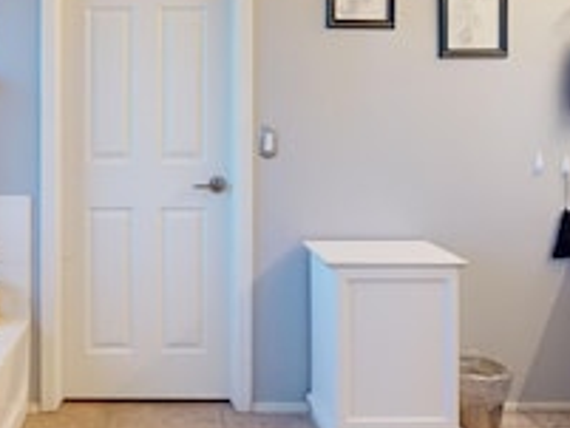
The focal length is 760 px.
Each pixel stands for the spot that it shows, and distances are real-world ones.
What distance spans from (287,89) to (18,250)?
127 centimetres

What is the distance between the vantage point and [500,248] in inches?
129

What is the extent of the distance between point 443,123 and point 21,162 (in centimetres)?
172

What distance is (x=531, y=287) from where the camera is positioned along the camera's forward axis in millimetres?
3310

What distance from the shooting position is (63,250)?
3.05 m

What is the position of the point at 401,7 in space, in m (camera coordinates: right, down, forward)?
(0.44, -0.84, 3.14)

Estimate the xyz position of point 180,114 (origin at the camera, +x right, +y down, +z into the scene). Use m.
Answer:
(-0.45, -0.42, 3.11)

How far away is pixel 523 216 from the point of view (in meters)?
3.29

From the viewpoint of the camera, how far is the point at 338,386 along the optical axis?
2.75 metres

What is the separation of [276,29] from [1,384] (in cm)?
172

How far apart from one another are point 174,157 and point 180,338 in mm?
765

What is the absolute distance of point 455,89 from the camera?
320 centimetres

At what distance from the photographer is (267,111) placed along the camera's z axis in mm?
3072

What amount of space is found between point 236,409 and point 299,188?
3.08 feet

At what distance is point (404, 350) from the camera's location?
2788 mm

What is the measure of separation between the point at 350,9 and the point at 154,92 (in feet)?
2.80

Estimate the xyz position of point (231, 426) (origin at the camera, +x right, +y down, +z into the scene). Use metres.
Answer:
(-0.23, 0.82, 2.96)

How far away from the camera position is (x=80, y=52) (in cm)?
302
